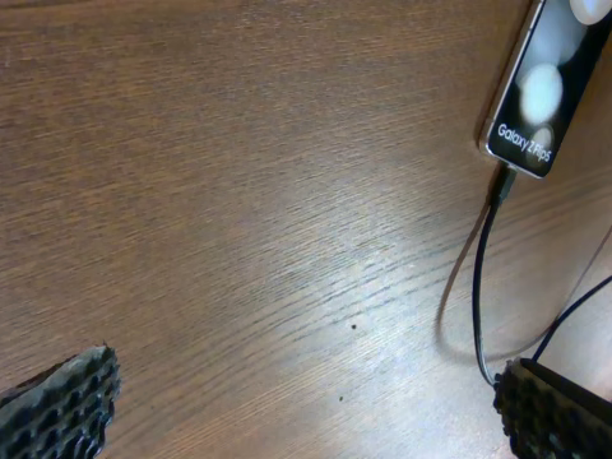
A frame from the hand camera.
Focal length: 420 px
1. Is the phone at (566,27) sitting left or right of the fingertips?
To line up with the phone at (566,27), the gripper must shift right.
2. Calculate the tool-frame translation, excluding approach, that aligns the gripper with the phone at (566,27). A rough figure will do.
To line the gripper up with the phone at (566,27) in its own frame, it should move 6 inches right and 3 inches up.
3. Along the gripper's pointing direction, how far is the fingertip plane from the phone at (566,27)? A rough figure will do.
Ignoring sideways offset, the phone at (566,27) is ahead of the fingertips along the approach axis by 8 inches.
